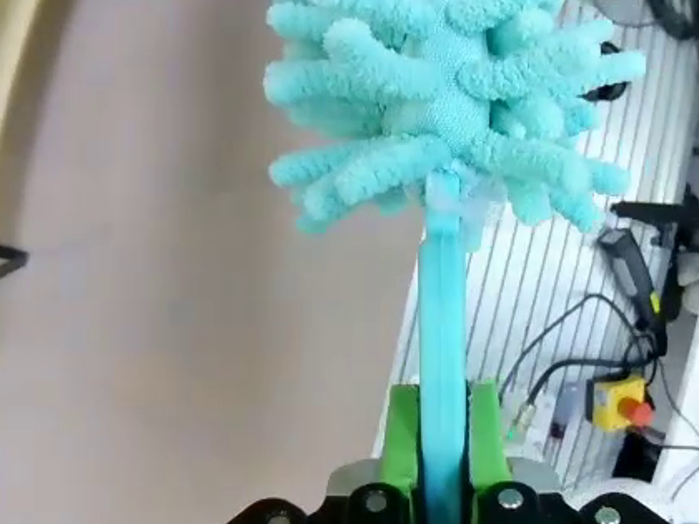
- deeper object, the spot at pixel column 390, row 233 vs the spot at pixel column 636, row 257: The spot at pixel column 636, row 257
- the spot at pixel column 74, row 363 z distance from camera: 0.54 m
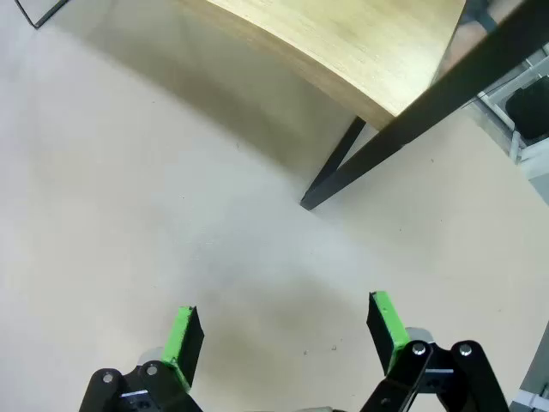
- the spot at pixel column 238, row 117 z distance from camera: 0.27 m
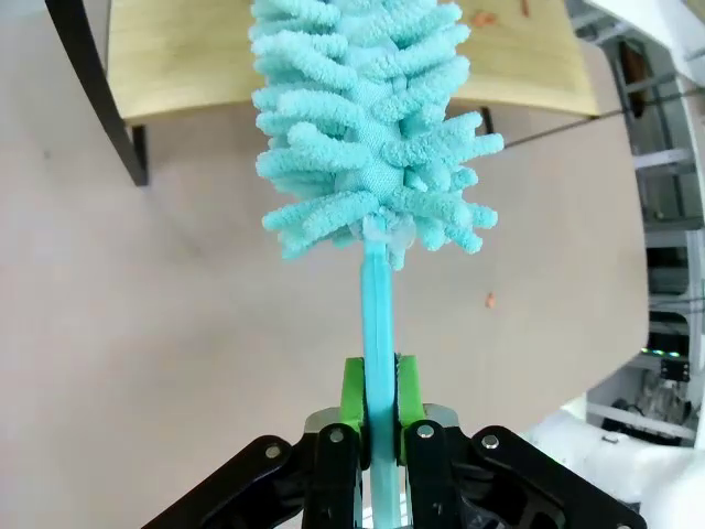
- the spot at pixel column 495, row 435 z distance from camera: 0.09 m
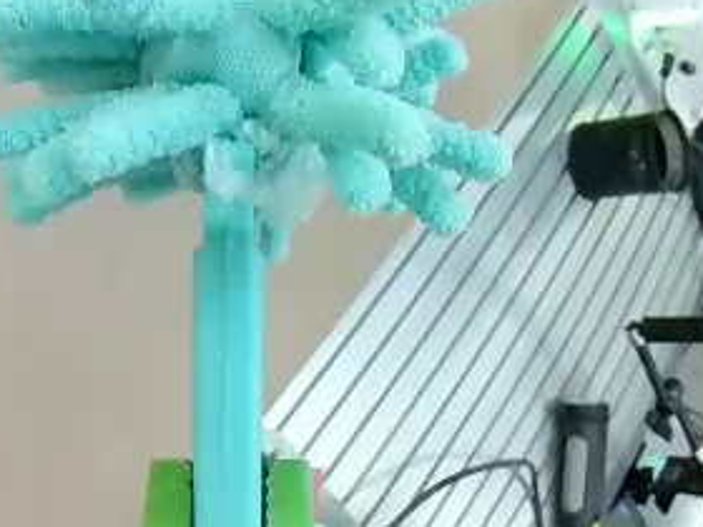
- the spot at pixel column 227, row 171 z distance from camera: 0.11 m
